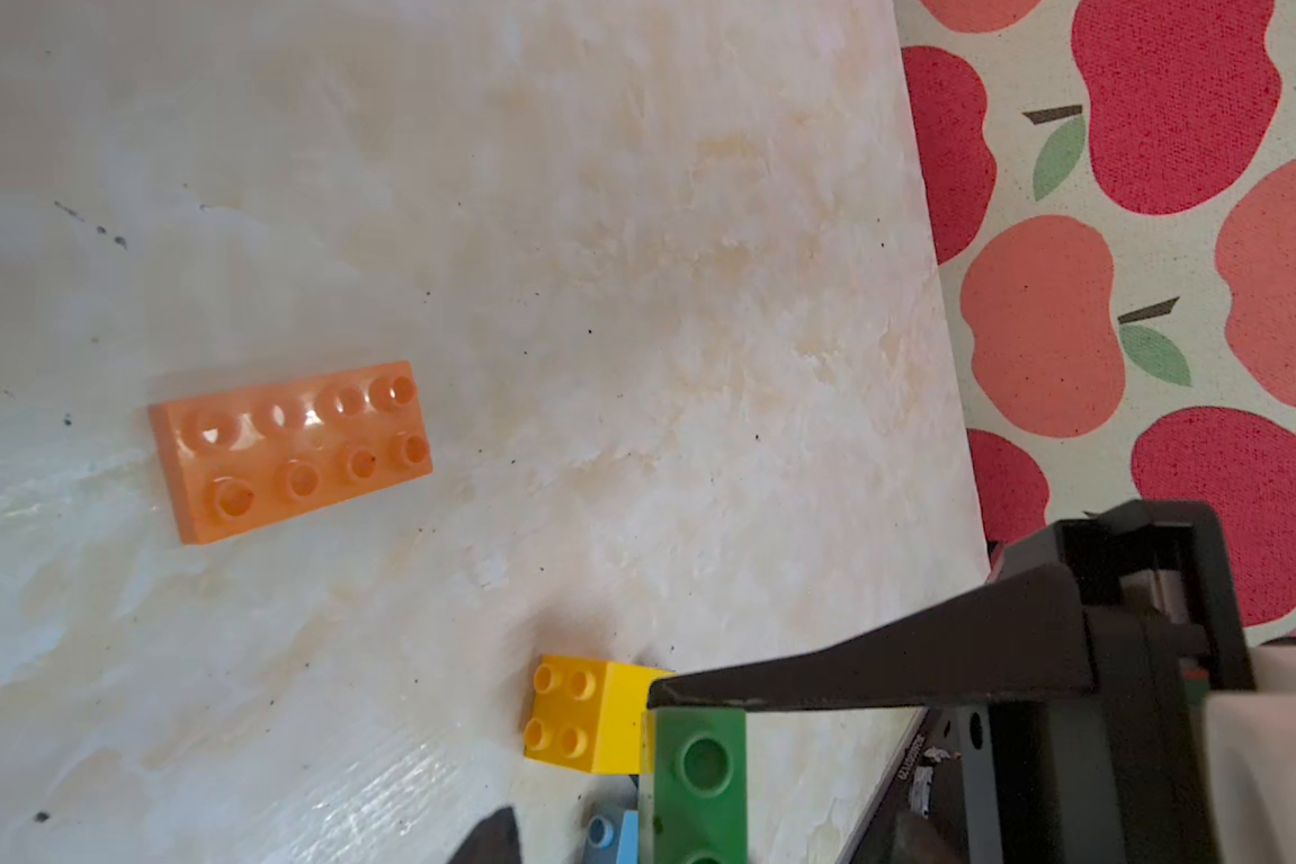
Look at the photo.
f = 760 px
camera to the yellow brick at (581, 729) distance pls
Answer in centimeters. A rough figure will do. 24 cm.
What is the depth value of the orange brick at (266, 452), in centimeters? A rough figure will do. About 19 cm from the camera.
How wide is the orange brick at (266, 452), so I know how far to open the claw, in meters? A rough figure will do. Approximately 0.03 m.
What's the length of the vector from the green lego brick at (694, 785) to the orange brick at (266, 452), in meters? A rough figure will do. My estimate is 0.13 m.
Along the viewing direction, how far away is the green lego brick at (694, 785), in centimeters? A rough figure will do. Maybe 12 cm.
